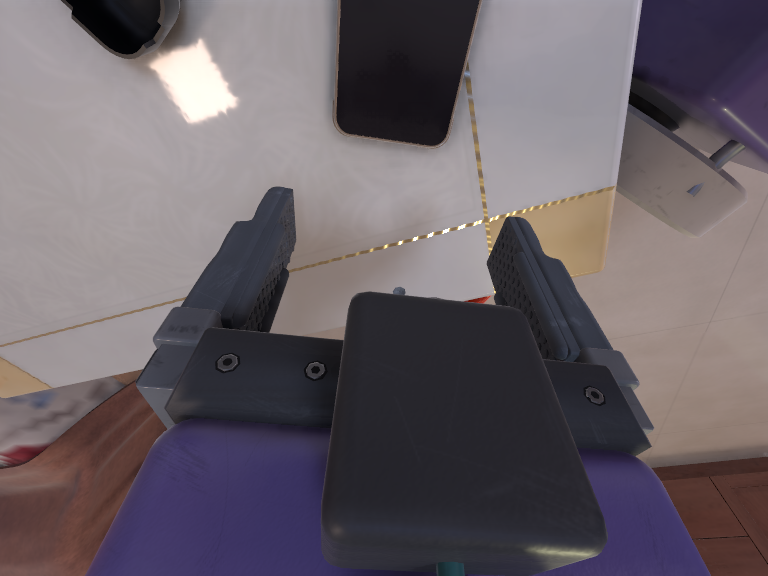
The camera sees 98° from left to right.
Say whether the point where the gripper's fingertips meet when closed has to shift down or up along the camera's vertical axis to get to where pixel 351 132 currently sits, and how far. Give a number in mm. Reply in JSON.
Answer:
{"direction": "up", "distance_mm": 78}

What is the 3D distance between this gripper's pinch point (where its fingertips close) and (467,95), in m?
0.127

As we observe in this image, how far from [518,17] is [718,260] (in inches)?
41.21

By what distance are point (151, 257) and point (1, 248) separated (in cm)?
13.5

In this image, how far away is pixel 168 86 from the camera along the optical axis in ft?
0.717

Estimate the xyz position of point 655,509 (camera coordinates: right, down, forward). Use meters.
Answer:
(0.047, 0.038, 0.057)

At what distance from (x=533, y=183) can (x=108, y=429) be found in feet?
3.432

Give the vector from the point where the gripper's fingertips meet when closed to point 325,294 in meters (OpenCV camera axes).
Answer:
(-0.065, 0.034, 0.180)

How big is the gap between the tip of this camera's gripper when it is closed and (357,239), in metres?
0.141

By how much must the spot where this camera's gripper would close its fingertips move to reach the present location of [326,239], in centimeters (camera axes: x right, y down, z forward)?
(-5.7, -1.5, 13.8)

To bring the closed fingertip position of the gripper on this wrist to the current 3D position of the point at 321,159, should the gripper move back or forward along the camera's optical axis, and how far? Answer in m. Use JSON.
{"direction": "forward", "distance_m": 0.092}

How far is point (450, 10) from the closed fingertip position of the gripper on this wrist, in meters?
0.133

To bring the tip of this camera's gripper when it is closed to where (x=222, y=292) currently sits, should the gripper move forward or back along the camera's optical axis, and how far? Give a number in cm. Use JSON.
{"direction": "back", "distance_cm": 6.2}

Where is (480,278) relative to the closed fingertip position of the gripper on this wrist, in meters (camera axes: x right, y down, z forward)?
(0.086, 0.019, 0.163)

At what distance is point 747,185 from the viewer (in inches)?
29.01

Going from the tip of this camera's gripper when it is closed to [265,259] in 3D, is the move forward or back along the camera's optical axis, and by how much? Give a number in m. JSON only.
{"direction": "back", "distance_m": 0.048}

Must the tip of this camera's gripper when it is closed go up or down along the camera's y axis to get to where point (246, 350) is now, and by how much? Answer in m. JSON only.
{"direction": "down", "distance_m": 0.041}

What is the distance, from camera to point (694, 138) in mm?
470

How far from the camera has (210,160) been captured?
250 millimetres

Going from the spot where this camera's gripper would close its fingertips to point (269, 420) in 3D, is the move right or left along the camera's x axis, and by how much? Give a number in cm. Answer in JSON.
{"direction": "left", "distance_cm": 2.8}
